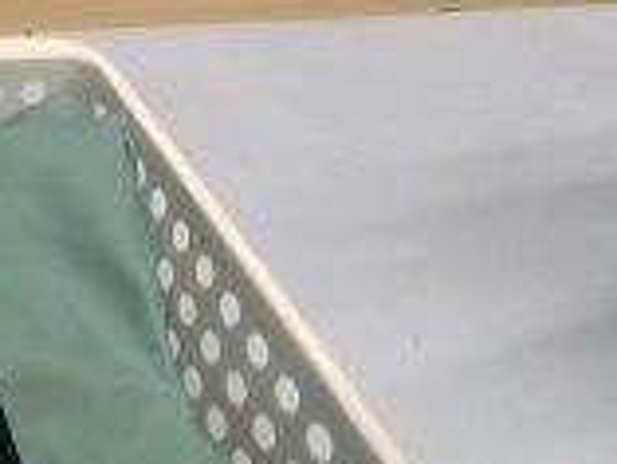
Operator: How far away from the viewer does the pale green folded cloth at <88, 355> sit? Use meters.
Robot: Depth: 0.202 meters.
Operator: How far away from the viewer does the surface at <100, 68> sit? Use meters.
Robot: Depth: 0.266 meters.
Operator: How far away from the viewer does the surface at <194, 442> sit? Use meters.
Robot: Depth: 0.206 meters.
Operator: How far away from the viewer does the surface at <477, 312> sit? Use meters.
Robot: Depth: 0.364 meters.
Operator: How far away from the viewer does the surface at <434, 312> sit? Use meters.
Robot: Depth: 0.355 meters.
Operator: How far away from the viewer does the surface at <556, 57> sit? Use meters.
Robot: Depth: 0.587 meters.
